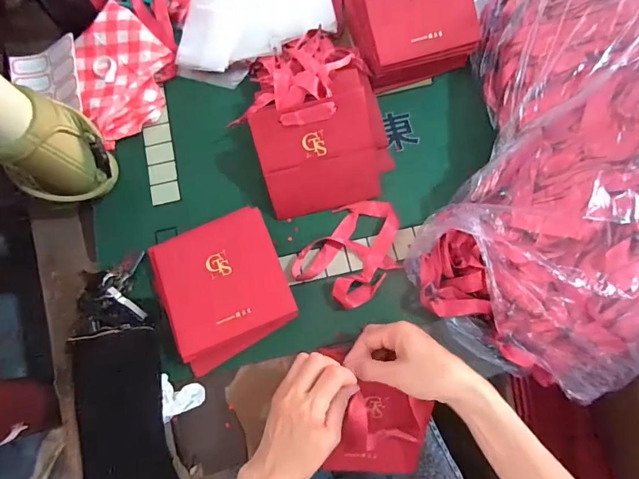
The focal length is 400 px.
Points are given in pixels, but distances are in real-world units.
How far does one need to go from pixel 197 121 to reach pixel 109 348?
0.325 meters

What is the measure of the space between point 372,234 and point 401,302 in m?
0.094

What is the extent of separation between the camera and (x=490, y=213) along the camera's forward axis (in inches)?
16.43

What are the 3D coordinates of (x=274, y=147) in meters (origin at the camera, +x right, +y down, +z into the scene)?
(-0.055, -0.111, 0.482)

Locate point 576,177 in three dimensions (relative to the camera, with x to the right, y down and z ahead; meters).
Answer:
(0.269, -0.064, 0.419)

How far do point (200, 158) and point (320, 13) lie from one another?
278mm

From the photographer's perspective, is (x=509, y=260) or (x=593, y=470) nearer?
(x=509, y=260)

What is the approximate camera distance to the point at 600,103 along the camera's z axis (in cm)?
41.9

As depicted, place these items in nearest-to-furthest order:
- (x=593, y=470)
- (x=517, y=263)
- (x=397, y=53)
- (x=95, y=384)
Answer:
(x=517, y=263), (x=95, y=384), (x=397, y=53), (x=593, y=470)

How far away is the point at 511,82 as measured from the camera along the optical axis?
0.485 metres

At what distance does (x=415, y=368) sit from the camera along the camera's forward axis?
0.379 m

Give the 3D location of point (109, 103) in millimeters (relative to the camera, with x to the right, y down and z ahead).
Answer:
(-291, -189, 549)

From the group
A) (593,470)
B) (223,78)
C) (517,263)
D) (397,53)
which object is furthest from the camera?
(593,470)

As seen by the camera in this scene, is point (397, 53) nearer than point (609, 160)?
No

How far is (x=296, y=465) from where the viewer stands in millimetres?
344

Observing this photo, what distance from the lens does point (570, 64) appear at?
1.437ft

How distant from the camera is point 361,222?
20.54 inches

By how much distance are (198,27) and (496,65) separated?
0.430 meters

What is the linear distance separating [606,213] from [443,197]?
0.175 meters

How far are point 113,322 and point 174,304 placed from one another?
94 mm

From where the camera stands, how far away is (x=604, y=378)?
0.422 metres

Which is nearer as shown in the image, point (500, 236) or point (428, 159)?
point (500, 236)

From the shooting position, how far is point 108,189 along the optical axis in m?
0.523
